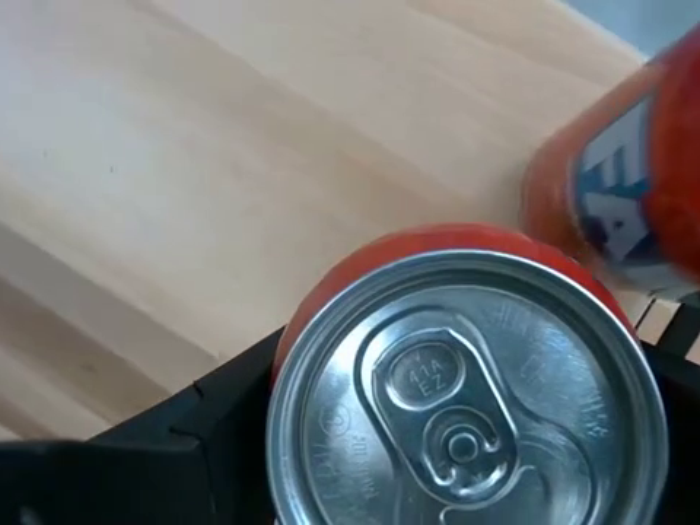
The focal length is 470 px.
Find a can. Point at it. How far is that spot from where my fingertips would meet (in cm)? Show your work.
Where the fingertips would meet: at (461, 343), depth: about 10.9 cm
Can: at (465, 406), depth: about 6.9 cm
Ahead = object depth - fingertip depth = 6.9 - 10.9 = -4.0 cm
Right of the fingertips: about -0.3 cm
Down from the fingertips: about 0.2 cm
Distance = sqrt(ahead^2 + right^2 + down^2) = sqrt((-4.0)^2 + (-0.3)^2 + 0.2^2) = 4.0 cm
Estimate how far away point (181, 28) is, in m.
0.185
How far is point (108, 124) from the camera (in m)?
0.186
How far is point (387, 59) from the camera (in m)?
0.187
